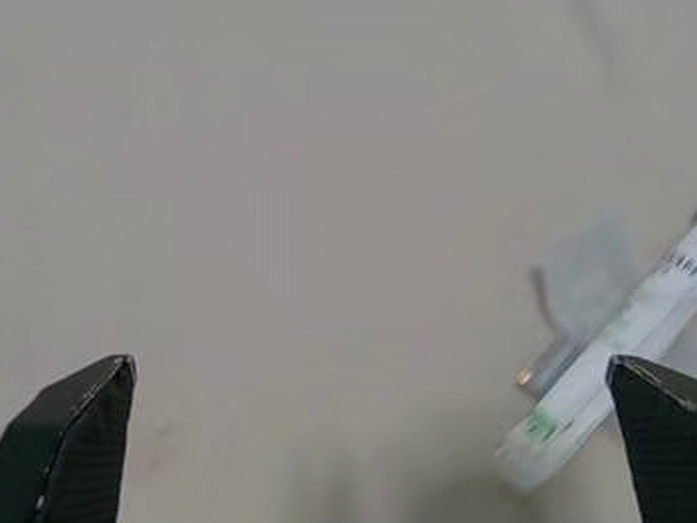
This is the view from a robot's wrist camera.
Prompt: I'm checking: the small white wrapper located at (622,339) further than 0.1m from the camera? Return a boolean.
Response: true

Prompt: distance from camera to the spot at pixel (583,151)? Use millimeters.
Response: Estimated at 356mm.

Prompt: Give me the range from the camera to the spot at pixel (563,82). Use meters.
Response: The spot at pixel (563,82) sits about 0.37m away.

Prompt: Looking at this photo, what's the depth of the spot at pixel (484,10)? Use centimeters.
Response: About 41cm from the camera.

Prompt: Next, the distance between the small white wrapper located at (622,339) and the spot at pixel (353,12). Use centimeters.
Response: My estimate is 23cm.

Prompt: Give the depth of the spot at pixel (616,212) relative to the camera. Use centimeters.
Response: Around 34cm.

